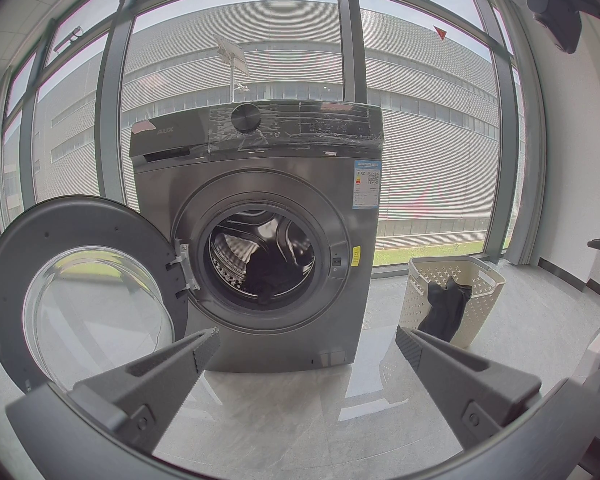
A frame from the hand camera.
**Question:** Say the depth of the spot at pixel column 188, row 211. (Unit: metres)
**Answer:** That's 0.392 metres.

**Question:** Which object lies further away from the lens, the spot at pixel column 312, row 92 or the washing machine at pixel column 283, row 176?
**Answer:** That would be the spot at pixel column 312, row 92.

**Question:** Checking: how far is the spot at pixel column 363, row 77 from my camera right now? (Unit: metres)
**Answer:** The spot at pixel column 363, row 77 sits about 0.721 metres away.

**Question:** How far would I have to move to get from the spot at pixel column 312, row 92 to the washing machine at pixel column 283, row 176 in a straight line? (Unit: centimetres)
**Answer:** Somewhere around 81.2 centimetres.

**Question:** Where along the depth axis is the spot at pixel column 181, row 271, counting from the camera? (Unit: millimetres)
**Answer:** Around 405 millimetres.

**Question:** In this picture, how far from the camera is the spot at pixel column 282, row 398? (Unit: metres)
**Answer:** The spot at pixel column 282, row 398 sits about 0.521 metres away.

